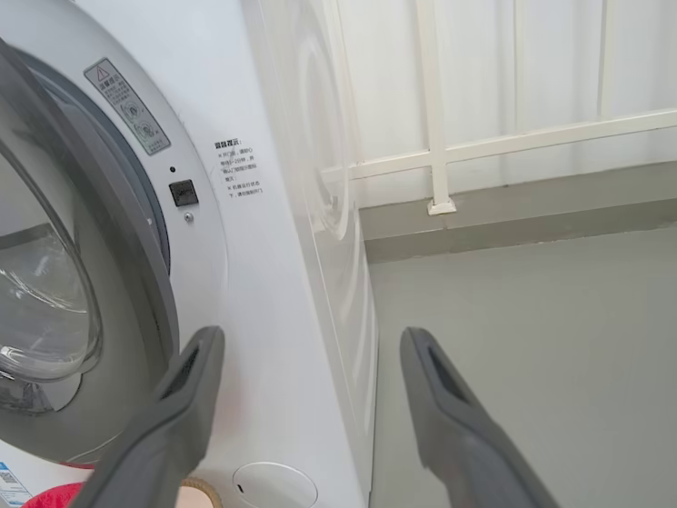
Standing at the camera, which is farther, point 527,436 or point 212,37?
point 527,436

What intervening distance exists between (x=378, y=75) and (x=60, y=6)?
108.3cm

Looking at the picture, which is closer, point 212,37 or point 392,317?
point 212,37

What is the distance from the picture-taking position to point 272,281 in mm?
396

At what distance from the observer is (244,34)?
32.0 centimetres

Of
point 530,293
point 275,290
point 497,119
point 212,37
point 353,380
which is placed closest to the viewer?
point 212,37

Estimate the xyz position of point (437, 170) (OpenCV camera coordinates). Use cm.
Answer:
(25.9, -22.1, 127.3)

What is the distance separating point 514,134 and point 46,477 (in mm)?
1277

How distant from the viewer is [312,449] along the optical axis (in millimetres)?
483

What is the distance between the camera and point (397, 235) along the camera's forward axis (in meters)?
1.232

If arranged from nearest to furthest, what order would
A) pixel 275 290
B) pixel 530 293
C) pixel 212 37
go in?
1. pixel 212 37
2. pixel 275 290
3. pixel 530 293

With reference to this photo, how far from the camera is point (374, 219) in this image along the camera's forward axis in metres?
1.355

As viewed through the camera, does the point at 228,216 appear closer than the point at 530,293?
Yes

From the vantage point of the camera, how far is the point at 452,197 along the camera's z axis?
1.395m

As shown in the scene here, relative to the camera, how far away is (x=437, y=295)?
1.040m

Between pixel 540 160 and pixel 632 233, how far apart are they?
33.3cm

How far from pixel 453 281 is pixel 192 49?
0.877m

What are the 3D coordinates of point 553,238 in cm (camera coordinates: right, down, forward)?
(52.7, -3.4, 117.2)

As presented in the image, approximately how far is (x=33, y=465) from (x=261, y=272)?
48.4 centimetres

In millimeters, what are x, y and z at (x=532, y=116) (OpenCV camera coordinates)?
(500, -355, 1269)

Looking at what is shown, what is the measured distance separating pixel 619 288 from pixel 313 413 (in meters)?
0.759

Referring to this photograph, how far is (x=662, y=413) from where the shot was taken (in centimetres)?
63.9

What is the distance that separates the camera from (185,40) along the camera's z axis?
32.3cm
